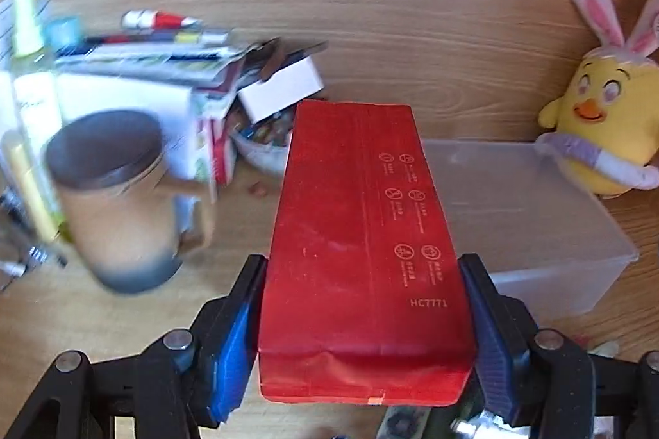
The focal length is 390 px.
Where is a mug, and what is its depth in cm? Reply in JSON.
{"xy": [116, 187], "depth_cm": 20.2}
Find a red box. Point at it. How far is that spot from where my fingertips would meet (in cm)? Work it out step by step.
Where the fingertips would meet: pixel (363, 266), depth: about 13.1 cm
Red box: pixel (366, 317), depth: about 9.2 cm
Forward = object depth - fingertip depth = 9.2 - 13.1 = -3.9 cm
Right of the fingertips: about 0.1 cm
Down from the fingertips: about 0.3 cm
Straight-line distance = sqrt(forward^2 + right^2 + down^2) = sqrt((-3.9)^2 + 0.1^2 + 0.3^2) = 3.9 cm
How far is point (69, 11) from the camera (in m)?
0.32
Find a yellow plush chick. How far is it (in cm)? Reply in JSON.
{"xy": [608, 124], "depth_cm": 37.2}
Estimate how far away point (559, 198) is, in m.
0.35
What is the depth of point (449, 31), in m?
0.43
